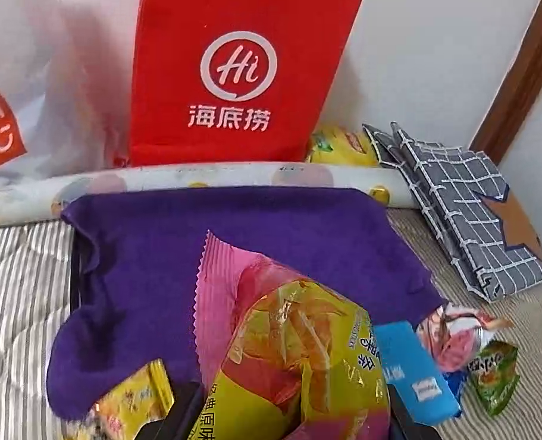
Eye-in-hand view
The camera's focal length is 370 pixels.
Straight-line distance, the point at 304,392 to the puffy pink-and-yellow crisp packet located at 300,369: 0.006 meters.
The puffy pink-and-yellow crisp packet located at 300,369 sits 0.086 meters from the camera.
The distance from the point at 404,54 to the point at 189,206 is 0.436 meters.
Seen from the camera, the point at 304,392 lies at a depth of 0.081 meters.
The point at 189,206 lies at roughly 0.384 meters from the camera.
